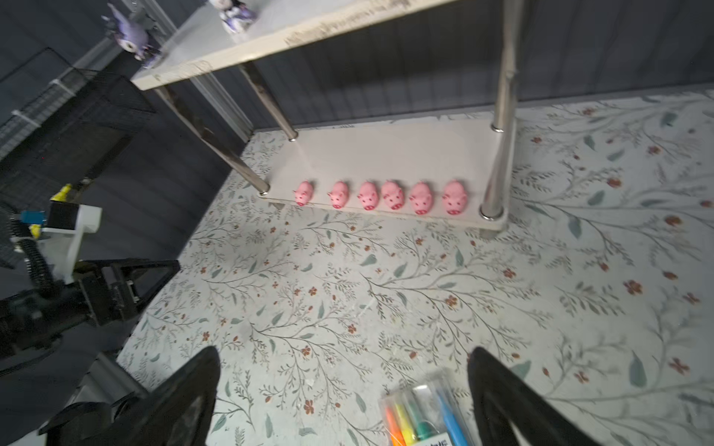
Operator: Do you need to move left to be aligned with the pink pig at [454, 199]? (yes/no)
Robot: No.
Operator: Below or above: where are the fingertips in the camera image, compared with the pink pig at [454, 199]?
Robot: Below.
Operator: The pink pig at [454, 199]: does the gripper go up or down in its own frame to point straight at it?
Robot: down
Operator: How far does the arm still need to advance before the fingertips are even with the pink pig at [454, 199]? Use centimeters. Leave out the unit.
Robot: 27
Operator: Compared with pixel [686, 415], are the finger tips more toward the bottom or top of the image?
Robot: Top.
